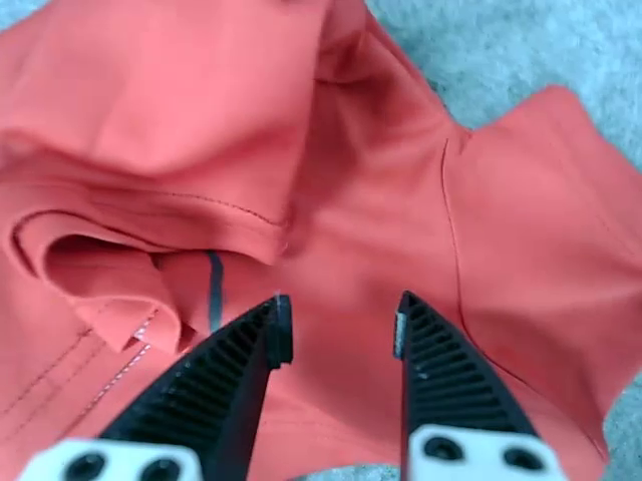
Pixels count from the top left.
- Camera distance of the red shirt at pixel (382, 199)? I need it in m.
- 0.18 m.
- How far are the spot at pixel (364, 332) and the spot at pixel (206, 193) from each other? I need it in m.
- 0.08 m.
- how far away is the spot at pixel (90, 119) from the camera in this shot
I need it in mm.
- 151 mm.
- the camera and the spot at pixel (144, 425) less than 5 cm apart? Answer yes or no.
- No.
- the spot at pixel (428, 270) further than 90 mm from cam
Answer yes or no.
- Yes.
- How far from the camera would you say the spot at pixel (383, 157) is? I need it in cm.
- 18 cm.
